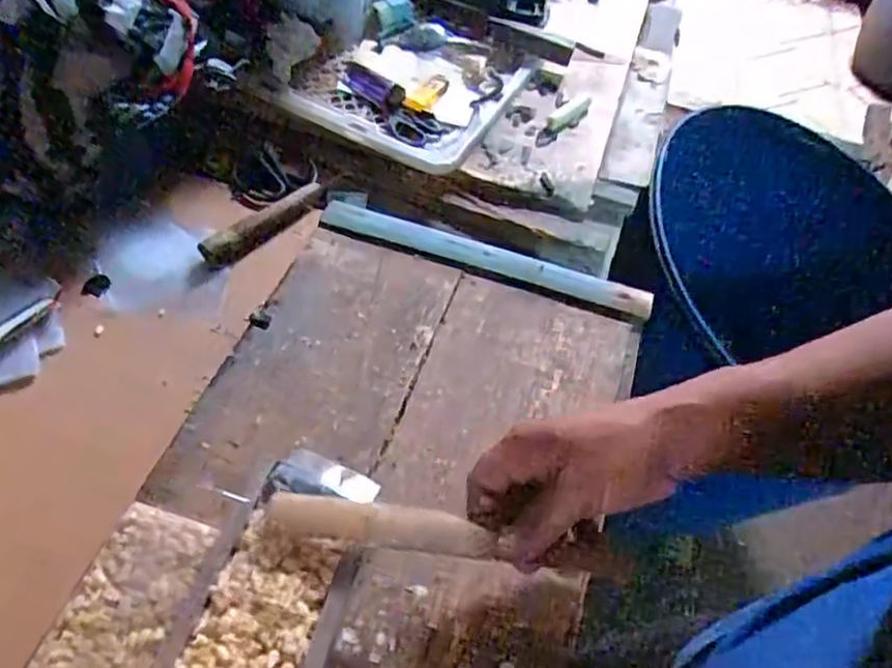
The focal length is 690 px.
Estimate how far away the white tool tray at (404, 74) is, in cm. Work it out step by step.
Edge pixels: (279, 94), (502, 118)
Actual span ≈ 27.6 cm
Span in the image = √((502 - 279)² + (118 - 94)²) = 224 px
Distance = focal length · actual span / span in the image = 690 · 27.6 / 224 = 85.0 cm
